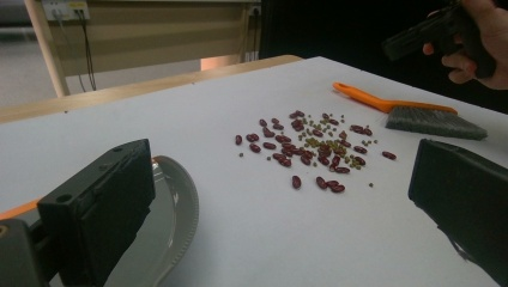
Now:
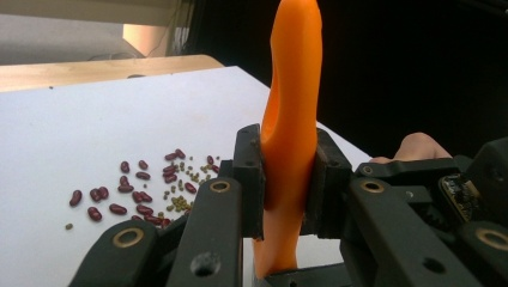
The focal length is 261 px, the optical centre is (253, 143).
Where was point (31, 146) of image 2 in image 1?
[196, 114]
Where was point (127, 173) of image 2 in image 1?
[266, 126]
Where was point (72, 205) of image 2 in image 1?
[237, 143]
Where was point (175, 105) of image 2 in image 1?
[281, 85]
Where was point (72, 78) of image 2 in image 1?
[199, 79]
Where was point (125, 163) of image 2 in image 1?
[262, 120]
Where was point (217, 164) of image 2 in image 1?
[332, 118]
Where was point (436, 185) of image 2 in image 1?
out of view
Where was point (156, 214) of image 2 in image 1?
[298, 148]
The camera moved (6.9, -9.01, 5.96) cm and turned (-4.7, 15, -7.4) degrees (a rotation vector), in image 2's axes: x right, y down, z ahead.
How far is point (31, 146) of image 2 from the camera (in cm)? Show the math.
Same point in image 1: (196, 114)
Lens distortion: small
Corrected for the turn = (196, 114) rotated by (4.7, -15, 7.4) degrees = (123, 75)
Shift in x = 123 - 31 = 92 px
Pixels from centre = 123 - 253 = -130 px
Depth = (focal length * move right - pixels from centre * move ahead) / shift = (261 * 6.9 - (-130) * 5.96) / 92 = (1800.9 - (-774.8)) / 92 = 2575.7 / 92 = 28.0 cm
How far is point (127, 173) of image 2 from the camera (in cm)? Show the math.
Same point in image 1: (266, 126)
Lens distortion: small
Corrected for the turn = (266, 126) rotated by (4.7, -15, 7.4) degrees = (200, 101)
Shift in x = 200 - 127 = 73 px
Pixels from centre = 200 - 253 = -53 px
Depth = (focal length * move right - pixels from centre * move ahead) / shift = (261 * 6.9 - (-53) * 5.96) / 73 = (1800.9 - (-315.88)) / 73 = 2116.78 / 73 = 29.0 cm
